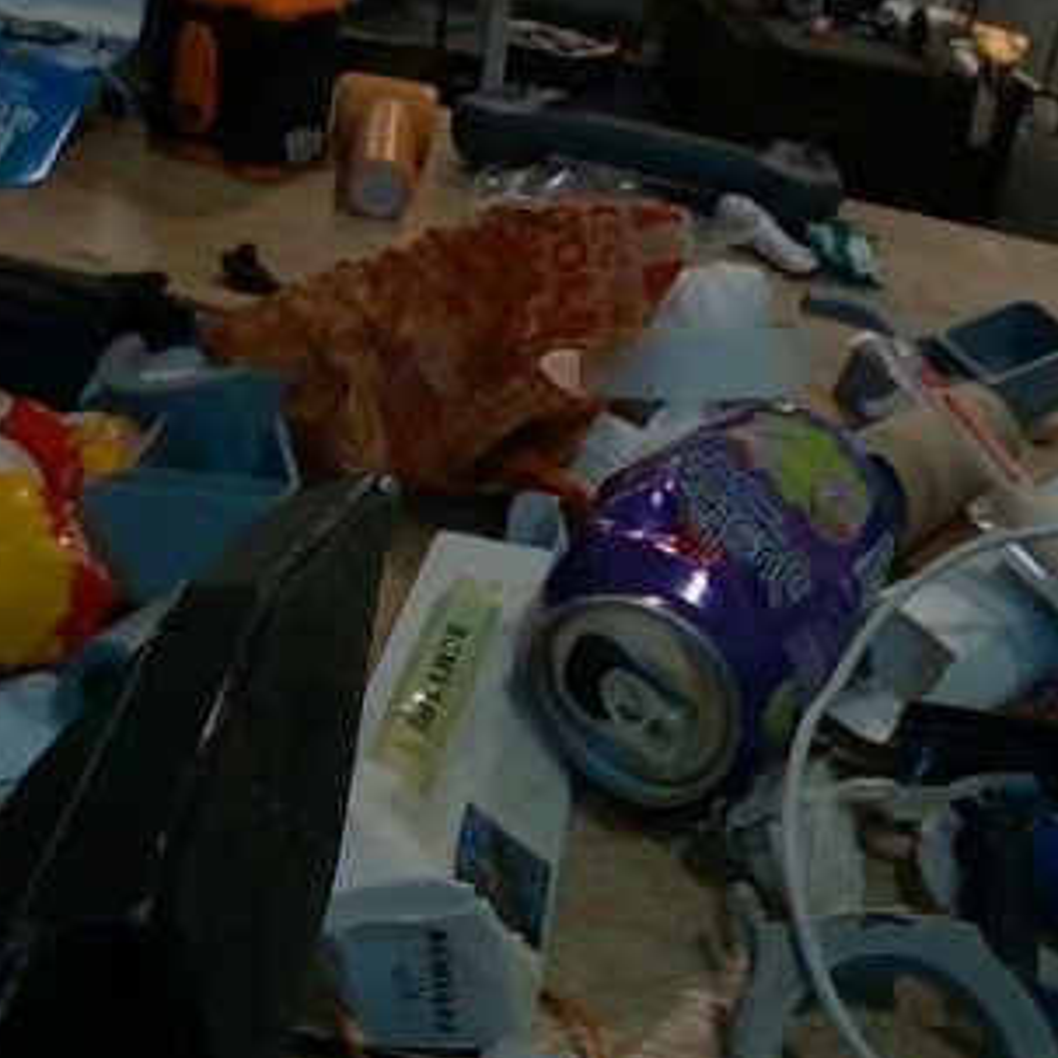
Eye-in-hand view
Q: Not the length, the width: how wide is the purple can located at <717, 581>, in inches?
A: about 2.6 in
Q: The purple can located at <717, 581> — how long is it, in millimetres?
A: about 108 mm
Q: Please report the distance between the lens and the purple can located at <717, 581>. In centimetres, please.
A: about 32.2 cm
